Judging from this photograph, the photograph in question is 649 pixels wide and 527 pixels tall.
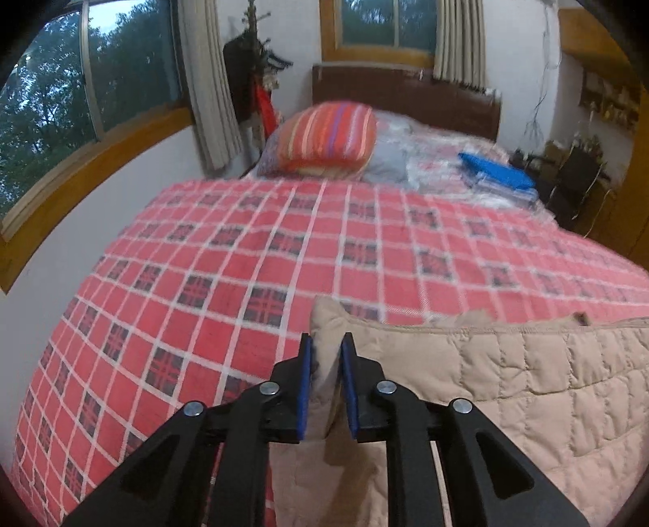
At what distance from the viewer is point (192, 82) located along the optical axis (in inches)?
40.81

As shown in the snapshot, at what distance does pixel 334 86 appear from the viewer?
184.5 cm

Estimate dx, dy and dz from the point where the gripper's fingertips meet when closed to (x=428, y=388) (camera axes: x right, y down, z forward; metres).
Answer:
(0.075, 0.046, 0.023)

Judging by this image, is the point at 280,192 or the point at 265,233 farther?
the point at 280,192

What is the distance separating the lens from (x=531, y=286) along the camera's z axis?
9.74 inches

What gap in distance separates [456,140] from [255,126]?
1.653 metres

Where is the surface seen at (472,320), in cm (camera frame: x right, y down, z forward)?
(14.0, 4.2, 20.1)

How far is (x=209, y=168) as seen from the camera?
154.8cm

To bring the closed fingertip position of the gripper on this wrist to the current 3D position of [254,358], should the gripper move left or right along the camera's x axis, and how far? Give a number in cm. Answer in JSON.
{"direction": "left", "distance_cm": 6.3}

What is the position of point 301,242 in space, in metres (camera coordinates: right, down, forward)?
(-0.028, -0.044, 0.321)

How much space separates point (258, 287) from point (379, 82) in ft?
7.806

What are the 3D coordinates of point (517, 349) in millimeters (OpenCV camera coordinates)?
(171, 65, 163)

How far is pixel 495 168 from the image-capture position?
1.102m

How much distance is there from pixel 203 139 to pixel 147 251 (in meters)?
1.431

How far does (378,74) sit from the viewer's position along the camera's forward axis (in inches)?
66.11

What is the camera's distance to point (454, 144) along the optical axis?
1.537 metres

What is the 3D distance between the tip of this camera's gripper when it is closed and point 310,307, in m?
0.120

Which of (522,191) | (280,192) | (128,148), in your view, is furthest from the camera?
(522,191)

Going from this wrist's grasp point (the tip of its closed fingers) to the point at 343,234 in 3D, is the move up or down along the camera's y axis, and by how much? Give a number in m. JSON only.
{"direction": "up", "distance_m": 0.091}

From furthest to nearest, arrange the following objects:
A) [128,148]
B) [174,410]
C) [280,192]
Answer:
[128,148] → [280,192] → [174,410]

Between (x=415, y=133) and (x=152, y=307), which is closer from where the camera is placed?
(x=152, y=307)

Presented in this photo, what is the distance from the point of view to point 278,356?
21.4 cm

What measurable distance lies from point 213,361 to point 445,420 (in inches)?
8.20

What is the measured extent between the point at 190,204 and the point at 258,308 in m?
0.306

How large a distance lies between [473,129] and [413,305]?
247.1 centimetres

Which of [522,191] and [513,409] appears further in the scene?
[522,191]

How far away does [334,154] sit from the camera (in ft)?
3.166
